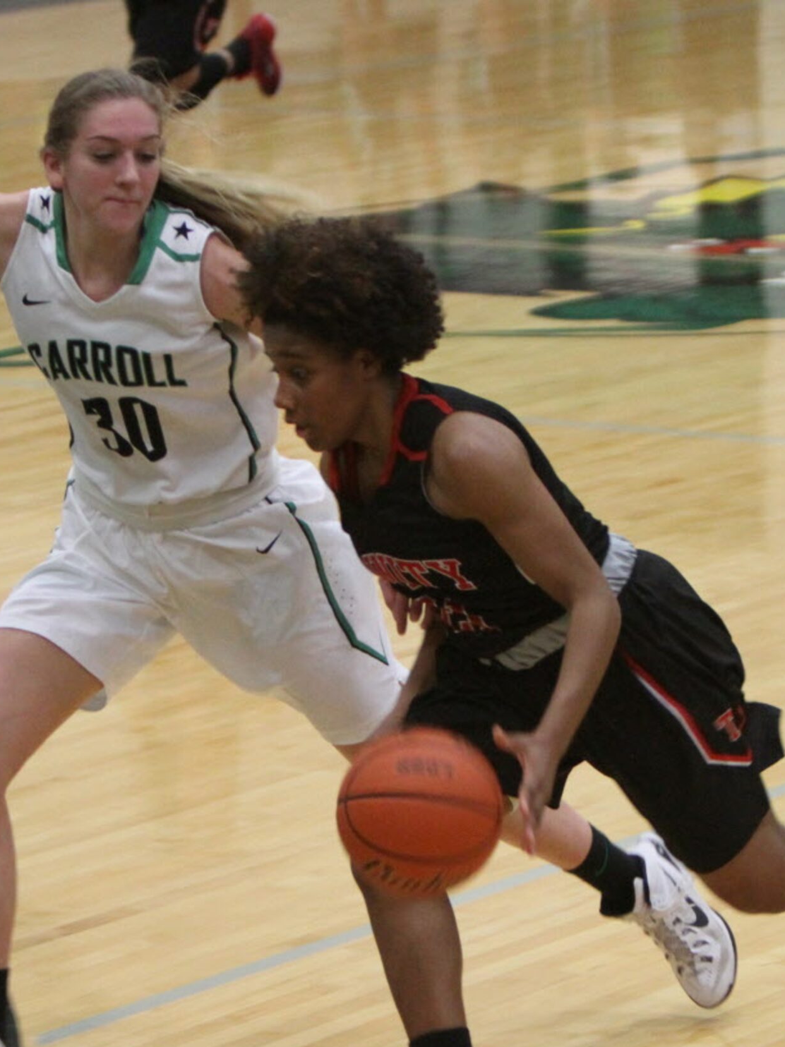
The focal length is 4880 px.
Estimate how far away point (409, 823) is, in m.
6.254
